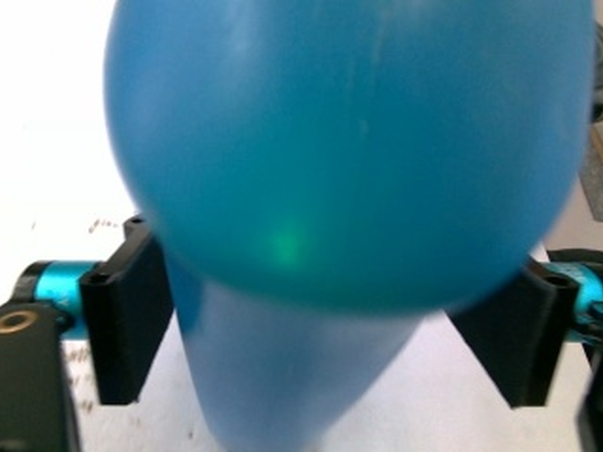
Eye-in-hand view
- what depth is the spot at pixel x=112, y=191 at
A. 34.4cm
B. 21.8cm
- B
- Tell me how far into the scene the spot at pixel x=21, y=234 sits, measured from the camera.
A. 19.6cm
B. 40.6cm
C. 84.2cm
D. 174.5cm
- A
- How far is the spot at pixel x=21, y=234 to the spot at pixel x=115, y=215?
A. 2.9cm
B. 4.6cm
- B
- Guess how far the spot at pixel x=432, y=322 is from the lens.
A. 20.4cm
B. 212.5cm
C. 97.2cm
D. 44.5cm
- A
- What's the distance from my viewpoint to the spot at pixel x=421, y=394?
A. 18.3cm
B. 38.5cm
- A
